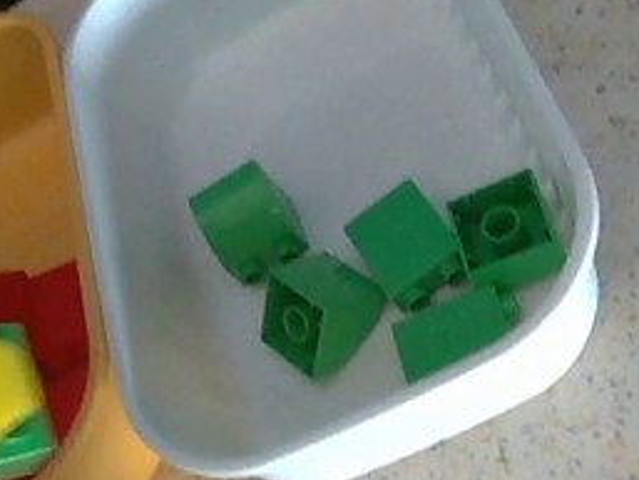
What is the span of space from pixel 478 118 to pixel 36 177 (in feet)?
0.74

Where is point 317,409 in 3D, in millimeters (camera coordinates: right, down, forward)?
(-1, 62, 353)

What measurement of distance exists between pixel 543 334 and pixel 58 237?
26.4cm

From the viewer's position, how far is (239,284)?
1.293 ft

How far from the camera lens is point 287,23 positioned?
45.0cm

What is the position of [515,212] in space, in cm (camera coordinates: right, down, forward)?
(6.6, -0.9, 33.0)

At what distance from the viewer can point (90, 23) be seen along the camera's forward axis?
415 mm

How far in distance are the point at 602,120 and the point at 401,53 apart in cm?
9.3

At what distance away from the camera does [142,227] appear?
0.38 metres

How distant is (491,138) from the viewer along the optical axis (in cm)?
37.5

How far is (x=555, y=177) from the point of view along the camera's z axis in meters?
0.32

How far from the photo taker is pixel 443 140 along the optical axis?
15.12 inches

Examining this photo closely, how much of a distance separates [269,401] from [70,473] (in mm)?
79

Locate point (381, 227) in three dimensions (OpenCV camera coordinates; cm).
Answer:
(2.3, -0.4, 36.0)

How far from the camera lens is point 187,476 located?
36.8cm

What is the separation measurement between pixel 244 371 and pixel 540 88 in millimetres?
154

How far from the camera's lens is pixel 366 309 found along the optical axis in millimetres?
348
